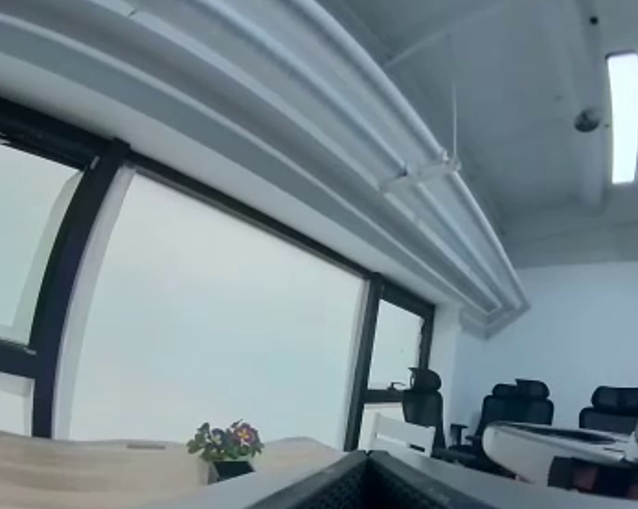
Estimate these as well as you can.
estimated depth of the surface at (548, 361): 7.1 ft
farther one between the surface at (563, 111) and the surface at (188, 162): The surface at (563, 111)
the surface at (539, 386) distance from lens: 5.4 ft
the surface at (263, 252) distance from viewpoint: 5.0 ft
